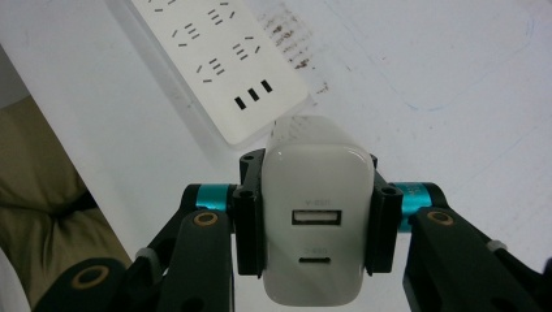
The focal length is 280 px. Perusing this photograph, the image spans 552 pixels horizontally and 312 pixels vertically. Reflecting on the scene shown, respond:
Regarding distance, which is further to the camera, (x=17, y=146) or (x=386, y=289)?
(x=17, y=146)

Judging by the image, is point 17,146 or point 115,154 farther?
point 17,146

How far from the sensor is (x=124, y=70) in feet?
0.919

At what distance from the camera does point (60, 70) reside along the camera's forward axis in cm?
27.9

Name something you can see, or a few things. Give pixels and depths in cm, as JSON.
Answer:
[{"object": "white USB charger", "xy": [315, 225], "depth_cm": 7.9}]

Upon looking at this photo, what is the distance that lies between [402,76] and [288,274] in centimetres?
26.4

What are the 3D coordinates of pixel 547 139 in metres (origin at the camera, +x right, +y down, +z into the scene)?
(0.268, -0.016, 0.278)

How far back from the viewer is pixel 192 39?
25.6 centimetres

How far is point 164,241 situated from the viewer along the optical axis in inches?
2.82

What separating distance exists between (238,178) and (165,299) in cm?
21.9

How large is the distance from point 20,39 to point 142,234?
0.233 meters

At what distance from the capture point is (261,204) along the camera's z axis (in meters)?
0.080

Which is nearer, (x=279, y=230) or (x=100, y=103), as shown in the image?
(x=279, y=230)

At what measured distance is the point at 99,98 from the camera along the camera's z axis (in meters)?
0.276

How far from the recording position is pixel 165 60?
0.282 metres

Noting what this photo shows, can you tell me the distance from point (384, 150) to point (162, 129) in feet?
0.708

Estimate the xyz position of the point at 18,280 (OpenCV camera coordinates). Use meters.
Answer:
(-0.305, 0.148, 0.335)

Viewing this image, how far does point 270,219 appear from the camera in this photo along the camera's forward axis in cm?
7.9
